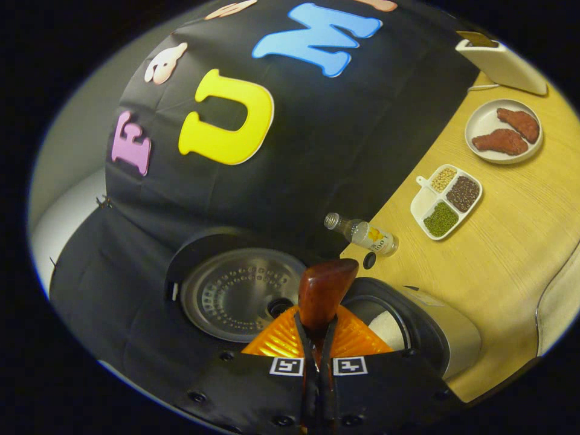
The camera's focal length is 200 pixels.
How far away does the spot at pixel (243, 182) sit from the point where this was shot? Relative to the camera, the spot at pixel (243, 182) sits at a depth of 58.0 centimeters.
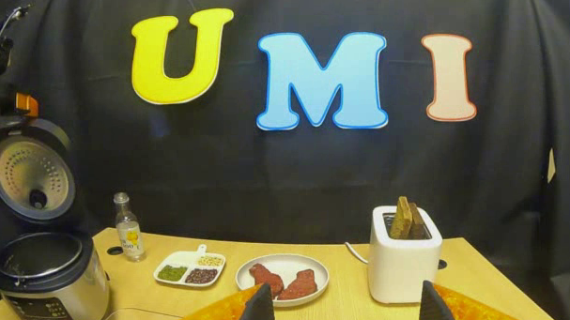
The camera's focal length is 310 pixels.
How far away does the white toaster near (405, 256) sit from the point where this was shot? Relative to the camera, the white toaster near (405, 256) sits at a depth of 45.6 centimeters.
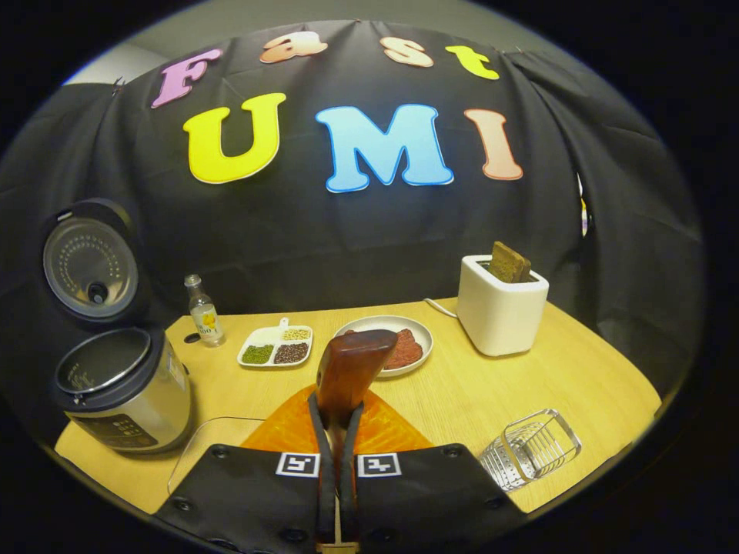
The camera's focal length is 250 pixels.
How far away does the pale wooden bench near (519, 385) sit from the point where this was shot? Relative to the camera, the pale wooden bench near (519, 385) sits at a depth of 32.5 centimeters.
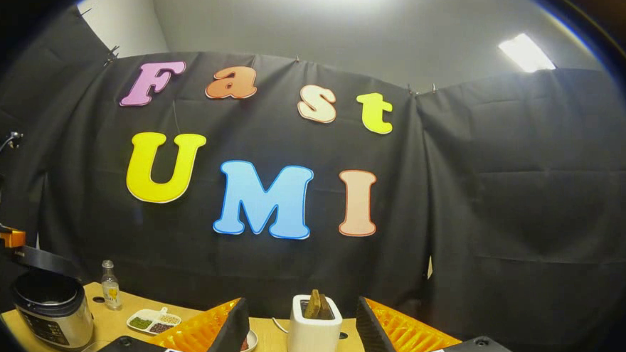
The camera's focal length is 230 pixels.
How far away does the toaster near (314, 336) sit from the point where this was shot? Relative to the camera, the toaster near (314, 336) sits at a depth of 39.6 centimeters.
